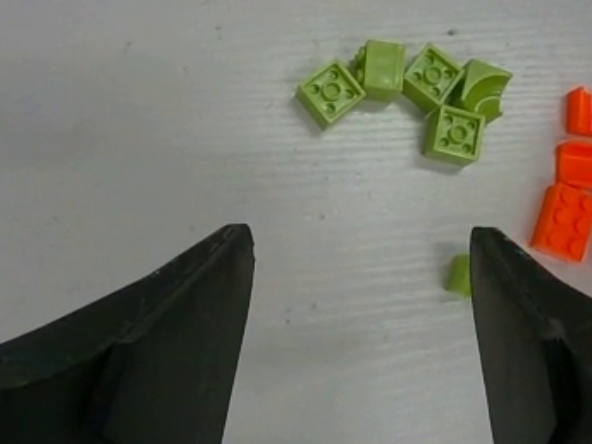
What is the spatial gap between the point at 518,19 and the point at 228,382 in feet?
0.568

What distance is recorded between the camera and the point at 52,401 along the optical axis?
0.068m

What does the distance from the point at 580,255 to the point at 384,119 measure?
82mm

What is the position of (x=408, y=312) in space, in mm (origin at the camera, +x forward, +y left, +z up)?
(222, -37, -30)

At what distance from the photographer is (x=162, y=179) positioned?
0.716 feet

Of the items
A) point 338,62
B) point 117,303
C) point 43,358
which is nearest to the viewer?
point 43,358

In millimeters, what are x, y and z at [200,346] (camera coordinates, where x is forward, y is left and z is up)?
(115, 15, -20)

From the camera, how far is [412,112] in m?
0.228

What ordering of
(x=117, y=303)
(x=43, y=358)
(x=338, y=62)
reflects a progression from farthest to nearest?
(x=338, y=62), (x=117, y=303), (x=43, y=358)

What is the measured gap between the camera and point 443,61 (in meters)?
0.218

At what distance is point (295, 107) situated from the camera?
0.735 feet

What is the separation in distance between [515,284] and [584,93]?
0.497 feet

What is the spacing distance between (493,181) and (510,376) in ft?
0.432

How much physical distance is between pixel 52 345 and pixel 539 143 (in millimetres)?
189

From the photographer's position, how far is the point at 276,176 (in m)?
0.221

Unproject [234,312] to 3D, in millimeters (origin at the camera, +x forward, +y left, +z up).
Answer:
(140, 12, -18)

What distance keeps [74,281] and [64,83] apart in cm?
6.1

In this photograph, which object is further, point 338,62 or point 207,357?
point 338,62

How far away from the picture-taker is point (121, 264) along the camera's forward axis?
0.215 m

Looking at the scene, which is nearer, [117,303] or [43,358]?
[43,358]

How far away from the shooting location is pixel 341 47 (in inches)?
8.95

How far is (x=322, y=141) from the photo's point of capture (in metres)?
0.224
